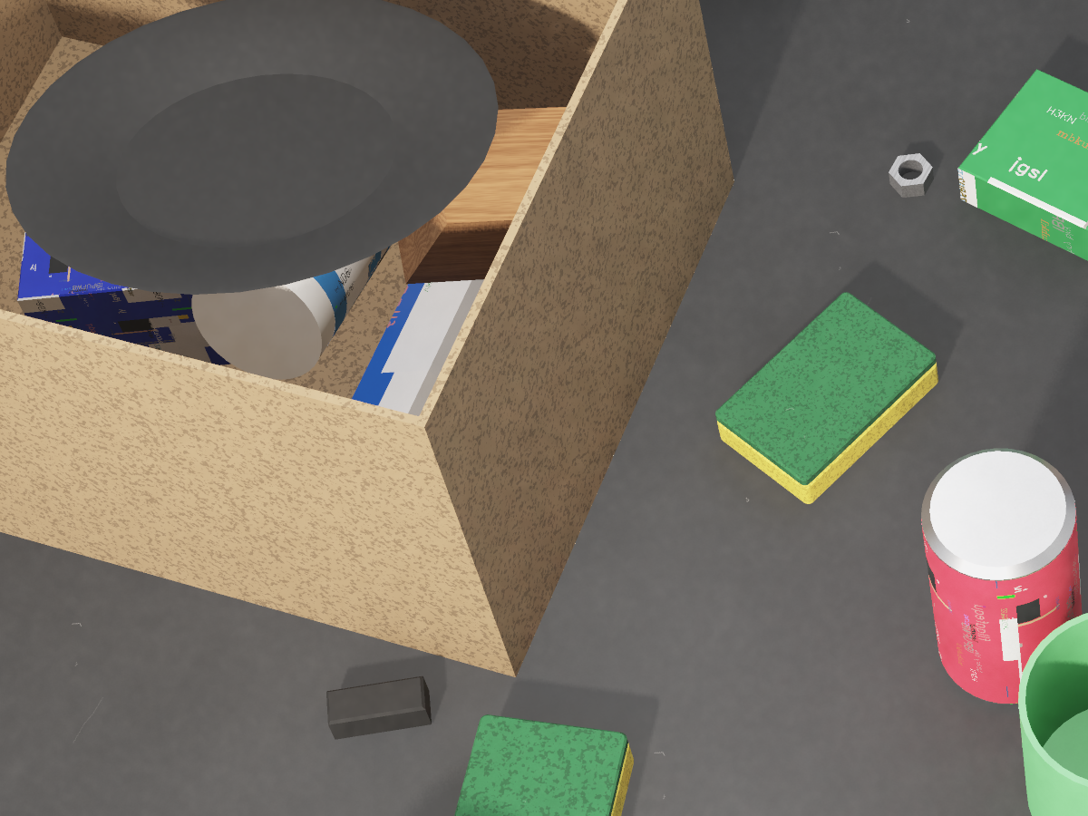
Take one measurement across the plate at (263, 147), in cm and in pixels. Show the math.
Physical size ~ 22.8 cm
Endpoints: (11, 147), (489, 147)
Apparent size = 489 - 11 = 478 px
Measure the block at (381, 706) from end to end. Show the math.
Physical size ~ 4.8 cm
Endpoints: (328, 715), (429, 699)
Apparent size = sqrt((429 - 328)**2 + (715 - 699)**2) = 102 px
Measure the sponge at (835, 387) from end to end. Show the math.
Physical size ~ 9.7 cm
Endpoints: (755, 465), (898, 328)
Apparent size = sqrt((898 - 755)**2 + (465 - 328)**2) = 198 px
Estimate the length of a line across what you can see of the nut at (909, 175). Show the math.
Physical size ~ 2.2 cm
Endpoints: (889, 178), (932, 172)
Apparent size = sqrt((932 - 889)**2 + (178 - 172)**2) = 43 px
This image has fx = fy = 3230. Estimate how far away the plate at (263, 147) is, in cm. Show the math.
Depth = focal length * physical size / apparent size = 3230 * 22.8 / 478 = 154.1 cm
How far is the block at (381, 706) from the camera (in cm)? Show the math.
Depth = focal length * physical size / apparent size = 3230 * 4.8 / 102 = 152.0 cm
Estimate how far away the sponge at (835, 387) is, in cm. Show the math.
Depth = focal length * physical size / apparent size = 3230 * 9.7 / 198 = 158.2 cm
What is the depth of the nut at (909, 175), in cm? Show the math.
Depth = focal length * physical size / apparent size = 3230 * 2.2 / 43 = 165.3 cm
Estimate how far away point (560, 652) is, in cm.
152.4
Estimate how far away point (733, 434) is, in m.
1.554
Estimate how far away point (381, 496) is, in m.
1.410
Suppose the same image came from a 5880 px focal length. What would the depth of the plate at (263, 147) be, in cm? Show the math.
Depth = focal length * physical size / apparent size = 5880 * 22.8 / 478 = 280.5 cm
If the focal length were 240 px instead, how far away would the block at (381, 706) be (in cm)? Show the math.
Depth = focal length * physical size / apparent size = 240 * 4.8 / 102 = 11.3 cm
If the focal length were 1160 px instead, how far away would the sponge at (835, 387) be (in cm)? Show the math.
Depth = focal length * physical size / apparent size = 1160 * 9.7 / 198 = 56.8 cm
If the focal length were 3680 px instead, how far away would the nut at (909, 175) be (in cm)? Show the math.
Depth = focal length * physical size / apparent size = 3680 * 2.2 / 43 = 188.3 cm
